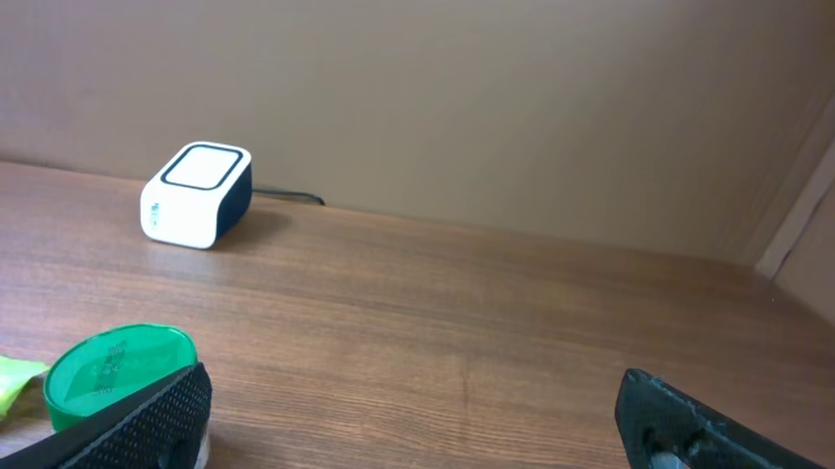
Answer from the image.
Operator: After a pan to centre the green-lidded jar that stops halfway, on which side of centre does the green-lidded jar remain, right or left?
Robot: Left.
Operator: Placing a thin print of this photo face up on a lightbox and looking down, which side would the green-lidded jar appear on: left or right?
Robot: Left.
